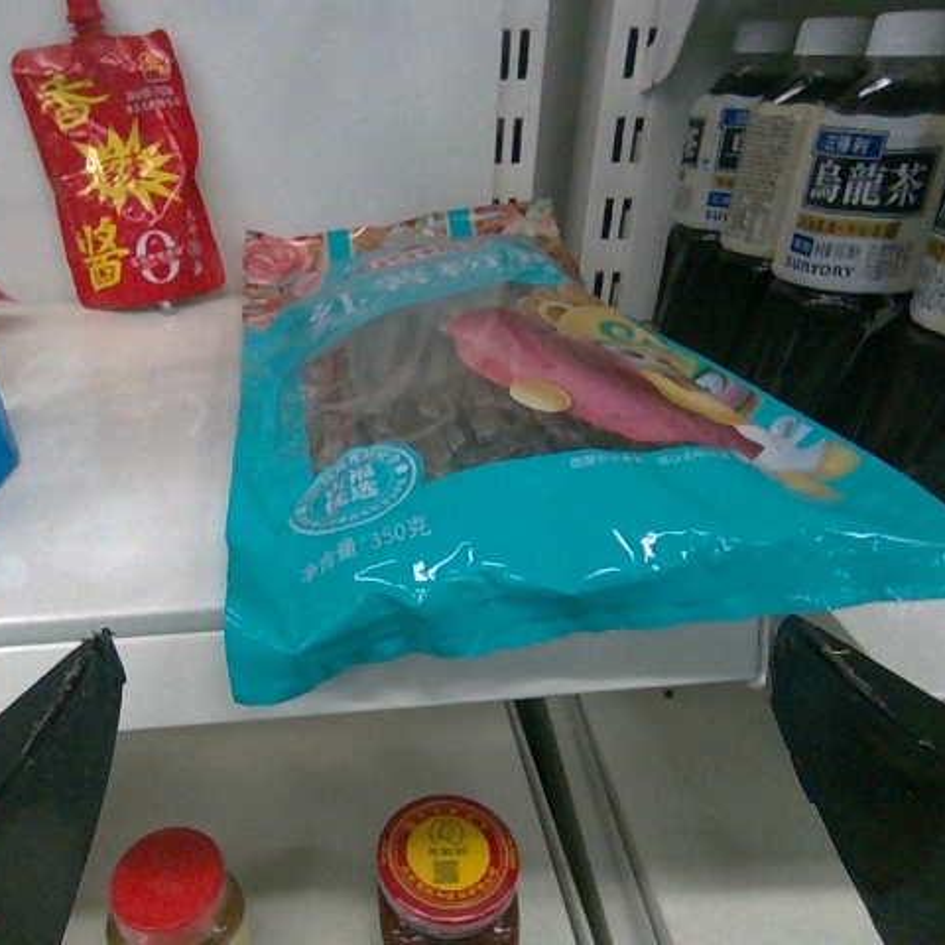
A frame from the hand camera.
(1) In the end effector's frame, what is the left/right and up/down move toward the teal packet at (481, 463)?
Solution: It's 24 mm right and 40 mm down in the gripper's frame.
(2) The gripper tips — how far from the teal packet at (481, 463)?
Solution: It measures 139 mm.
